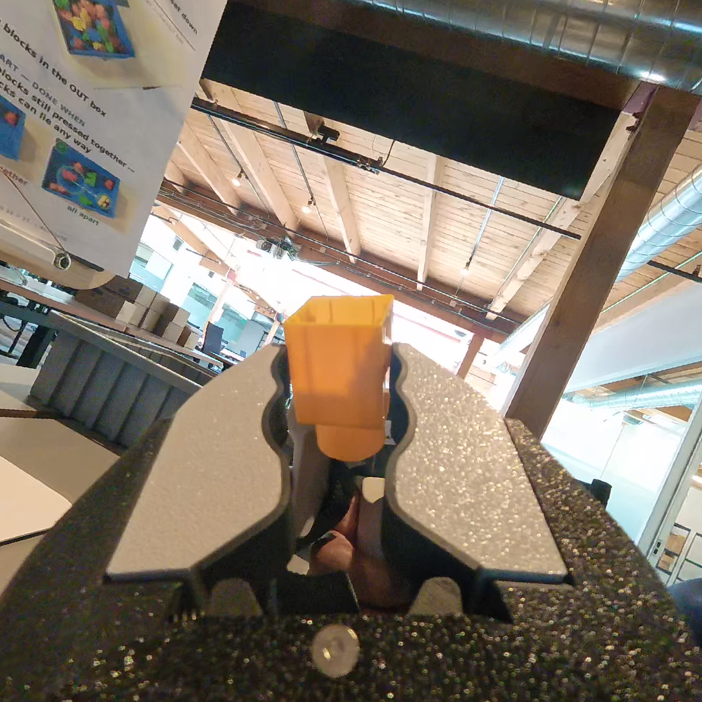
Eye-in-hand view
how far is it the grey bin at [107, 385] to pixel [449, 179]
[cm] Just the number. 428.0
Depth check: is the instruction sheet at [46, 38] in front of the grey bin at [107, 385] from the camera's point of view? Yes
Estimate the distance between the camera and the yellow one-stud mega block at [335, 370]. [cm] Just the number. 11.9
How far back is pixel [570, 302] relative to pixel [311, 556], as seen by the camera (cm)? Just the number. 163.9
